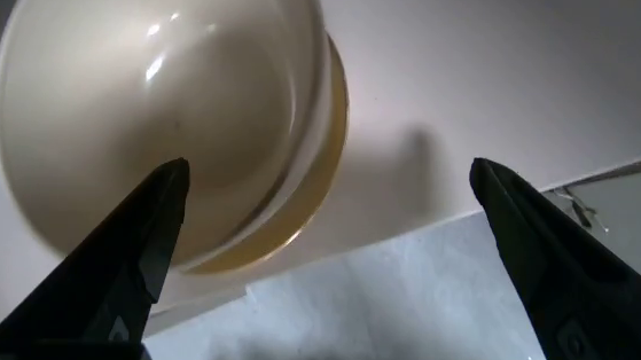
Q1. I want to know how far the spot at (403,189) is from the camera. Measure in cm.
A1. 18.3 centimeters

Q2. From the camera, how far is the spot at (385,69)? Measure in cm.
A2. 19.3 centimeters

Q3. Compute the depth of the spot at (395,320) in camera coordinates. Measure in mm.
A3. 554 millimeters

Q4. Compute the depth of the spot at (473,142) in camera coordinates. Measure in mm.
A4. 174 millimeters

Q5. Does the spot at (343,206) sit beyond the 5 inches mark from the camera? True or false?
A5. true

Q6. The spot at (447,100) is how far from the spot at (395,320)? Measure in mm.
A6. 448 millimeters

